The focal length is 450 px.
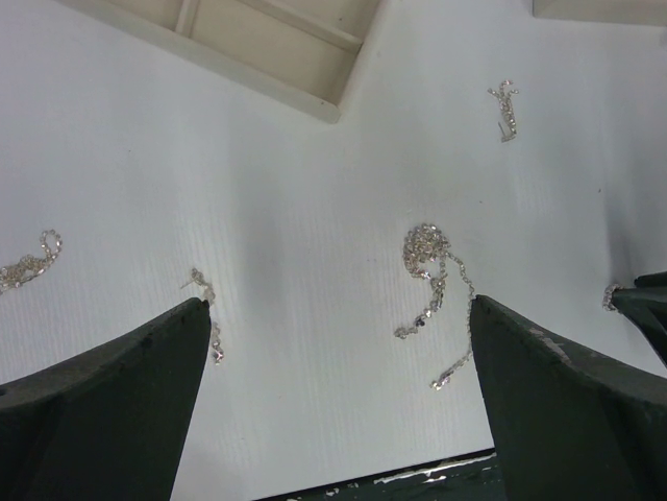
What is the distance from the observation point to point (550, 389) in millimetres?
90

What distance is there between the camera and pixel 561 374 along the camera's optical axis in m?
0.086

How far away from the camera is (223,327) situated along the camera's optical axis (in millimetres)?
291

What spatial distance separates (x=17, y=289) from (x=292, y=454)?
200 millimetres

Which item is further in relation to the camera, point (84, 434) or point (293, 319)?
point (293, 319)

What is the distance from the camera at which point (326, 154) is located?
29.3 cm

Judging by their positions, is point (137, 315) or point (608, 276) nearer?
point (137, 315)

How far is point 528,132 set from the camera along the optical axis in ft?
1.017

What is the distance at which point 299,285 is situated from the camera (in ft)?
0.970

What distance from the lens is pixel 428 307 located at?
1.009ft

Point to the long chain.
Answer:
(424, 252)

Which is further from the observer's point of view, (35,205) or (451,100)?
(451,100)

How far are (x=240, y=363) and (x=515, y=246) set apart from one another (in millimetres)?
204

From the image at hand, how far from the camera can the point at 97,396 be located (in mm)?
81

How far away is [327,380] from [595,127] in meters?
0.260

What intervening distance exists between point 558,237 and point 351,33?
199mm

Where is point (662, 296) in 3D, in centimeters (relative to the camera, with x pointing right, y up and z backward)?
(19.9, -2.8, -26.5)

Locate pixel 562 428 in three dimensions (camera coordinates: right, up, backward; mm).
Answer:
(44, -34, -85)
